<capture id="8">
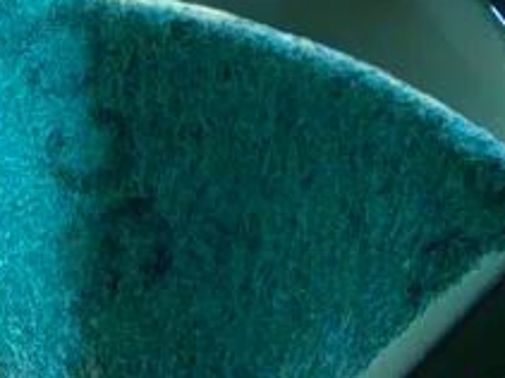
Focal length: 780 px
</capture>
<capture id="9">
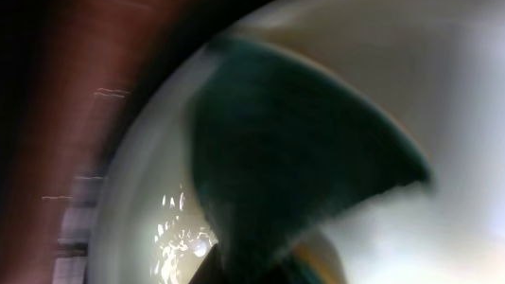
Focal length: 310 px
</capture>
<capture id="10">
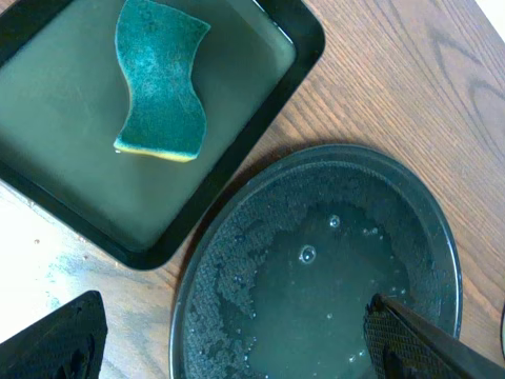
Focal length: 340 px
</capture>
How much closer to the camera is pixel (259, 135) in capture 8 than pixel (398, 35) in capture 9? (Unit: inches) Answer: 1.1
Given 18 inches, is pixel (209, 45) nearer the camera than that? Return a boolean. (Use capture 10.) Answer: true
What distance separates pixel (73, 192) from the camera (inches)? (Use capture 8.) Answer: 2.8
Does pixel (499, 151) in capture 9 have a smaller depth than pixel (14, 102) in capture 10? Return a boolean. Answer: true
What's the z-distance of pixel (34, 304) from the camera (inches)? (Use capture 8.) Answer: 2.8
